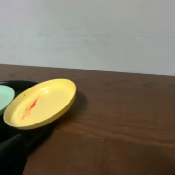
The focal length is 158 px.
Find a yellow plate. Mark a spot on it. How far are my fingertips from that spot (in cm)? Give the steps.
Where the fingertips would meet: at (98, 144), depth ≈ 9.5 cm
Yellow plate: at (41, 103), depth ≈ 40.8 cm
Ahead = object depth - fingertip depth = 40.8 - 9.5 = 31.3 cm
Right of the fingertips ≈ -14.9 cm
Down from the fingertips ≈ 0.8 cm
Straight-line distance = √(ahead² + right² + down²) = √(31.3² + (-14.9)² + 0.8²) = 34.7 cm
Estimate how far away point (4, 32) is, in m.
0.675
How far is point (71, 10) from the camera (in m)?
0.562
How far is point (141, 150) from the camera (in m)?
0.295
